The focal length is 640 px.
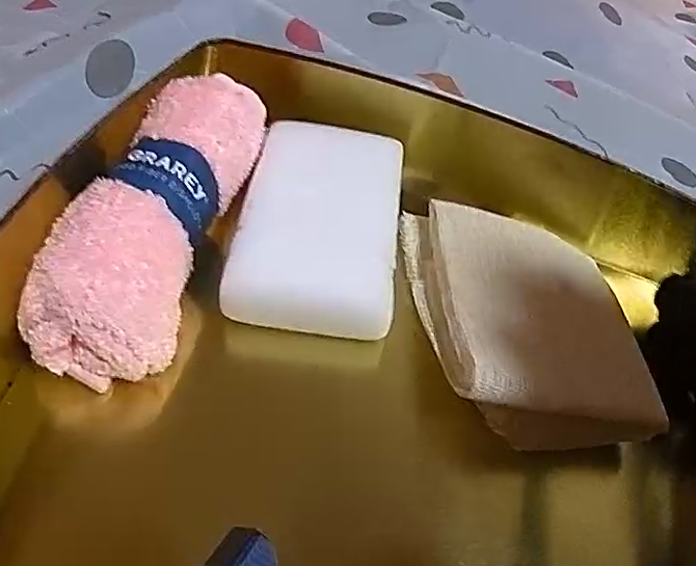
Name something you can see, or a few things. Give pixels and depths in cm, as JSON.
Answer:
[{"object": "beige cloth", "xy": [542, 325], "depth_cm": 20.9}, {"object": "white sponge", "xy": [316, 230], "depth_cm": 22.3}, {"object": "pink towel", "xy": [136, 236], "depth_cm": 18.8}]

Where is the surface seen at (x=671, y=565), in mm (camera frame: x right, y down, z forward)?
(107, 96, 182)

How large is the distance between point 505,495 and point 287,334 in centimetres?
9.0

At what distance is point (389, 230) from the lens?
9.08 inches

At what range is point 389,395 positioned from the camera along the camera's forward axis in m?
0.21

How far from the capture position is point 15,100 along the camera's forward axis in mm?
272

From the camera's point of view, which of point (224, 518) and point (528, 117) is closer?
point (224, 518)

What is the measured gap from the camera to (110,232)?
0.604 ft

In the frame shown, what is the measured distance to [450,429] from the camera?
205mm

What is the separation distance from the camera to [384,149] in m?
0.26

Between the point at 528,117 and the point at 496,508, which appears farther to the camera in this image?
the point at 528,117

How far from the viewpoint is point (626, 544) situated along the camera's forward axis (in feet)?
0.61

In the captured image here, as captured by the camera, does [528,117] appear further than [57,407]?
Yes

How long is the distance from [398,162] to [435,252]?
0.163 feet

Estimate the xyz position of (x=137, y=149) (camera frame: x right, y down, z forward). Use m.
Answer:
(-0.074, -0.047, 0.212)

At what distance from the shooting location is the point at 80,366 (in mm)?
184

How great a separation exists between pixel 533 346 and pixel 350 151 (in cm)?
11.0
